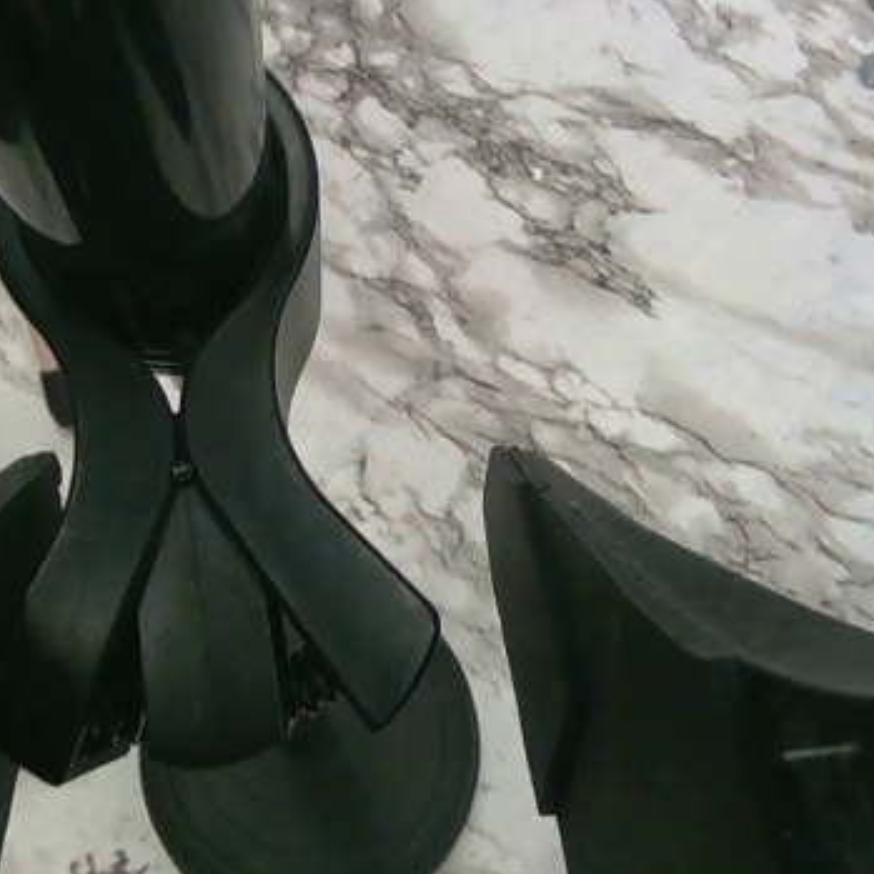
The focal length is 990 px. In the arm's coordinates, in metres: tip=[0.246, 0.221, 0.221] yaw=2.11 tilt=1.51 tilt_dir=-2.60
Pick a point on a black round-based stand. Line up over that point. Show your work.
Black round-based stand: at (314, 835)
Where the gripper would land: (279, 476)
Offset right in the image ≈ -0.016 m (measured in the arm's xy plane; from this camera angle, the point appears right of the landing spot)
Offset up in the image ≈ -0.013 m
Image right, in the arm's axes = (cos(yaw), sin(yaw)) = (cos(2.11), sin(2.11)) = (-0.513, 0.858)
Image up, in the arm's axes = (-sin(yaw), cos(yaw)) = (-0.858, -0.513)
Move = offset right · image right + offset up · image up = -0.016 · (-0.513, 0.858) + (-0.013) · (-0.858, -0.513) = (0.019, -0.007) m
New position = tip + move = (0.246, 0.221) + (0.019, -0.007) = (0.265, 0.214) m
Distance to move = √(0.019² + (-0.007)²) = 0.02025 m
Lined up already (within 0.02 m)? 0.02025 ≥ 0.02, so no
